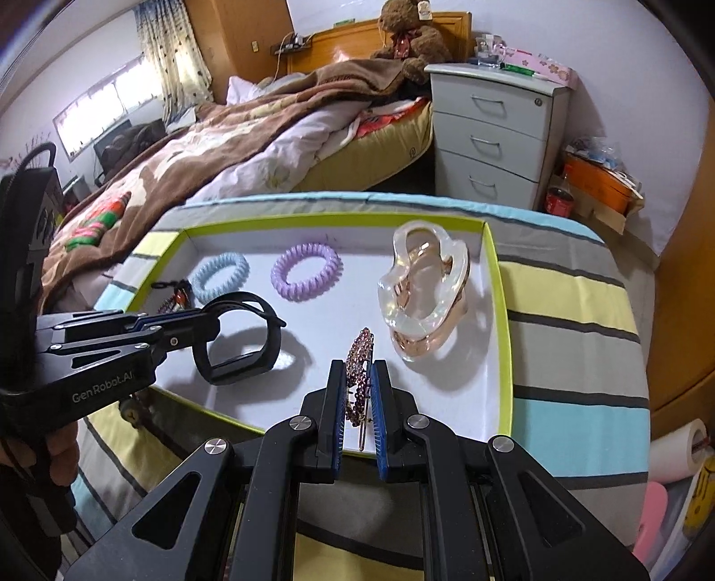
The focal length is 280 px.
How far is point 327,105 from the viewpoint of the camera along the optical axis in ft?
2.093

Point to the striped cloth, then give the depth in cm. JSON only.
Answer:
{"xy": [577, 358], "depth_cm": 13.0}

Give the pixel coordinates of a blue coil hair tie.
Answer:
(221, 276)

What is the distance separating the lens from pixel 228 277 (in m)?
0.219

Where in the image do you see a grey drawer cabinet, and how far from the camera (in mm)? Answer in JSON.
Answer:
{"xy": [496, 134], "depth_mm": 621}

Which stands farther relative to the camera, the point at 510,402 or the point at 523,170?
the point at 523,170

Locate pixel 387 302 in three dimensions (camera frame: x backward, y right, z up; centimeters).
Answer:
(-13.3, 1.5, -0.1)

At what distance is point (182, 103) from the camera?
1.647 meters

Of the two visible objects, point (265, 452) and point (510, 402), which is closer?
point (265, 452)

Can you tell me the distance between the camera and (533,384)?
129mm

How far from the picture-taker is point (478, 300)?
0.168m

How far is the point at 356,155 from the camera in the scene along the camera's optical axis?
0.701 m

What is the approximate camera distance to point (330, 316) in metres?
0.179

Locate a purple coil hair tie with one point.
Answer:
[306,271]

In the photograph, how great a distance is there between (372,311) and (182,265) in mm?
200

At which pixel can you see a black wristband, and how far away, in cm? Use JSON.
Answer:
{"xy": [241, 344], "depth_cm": 17.6}

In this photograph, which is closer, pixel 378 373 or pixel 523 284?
pixel 378 373

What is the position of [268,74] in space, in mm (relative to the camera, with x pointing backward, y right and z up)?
(-1438, -643, 1657)

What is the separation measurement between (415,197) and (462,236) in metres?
0.088

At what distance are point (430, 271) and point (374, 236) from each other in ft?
0.217

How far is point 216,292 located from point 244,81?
200.0cm

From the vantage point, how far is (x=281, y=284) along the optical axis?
0.640 feet

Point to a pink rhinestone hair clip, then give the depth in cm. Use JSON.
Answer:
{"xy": [360, 376], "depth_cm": 12.6}
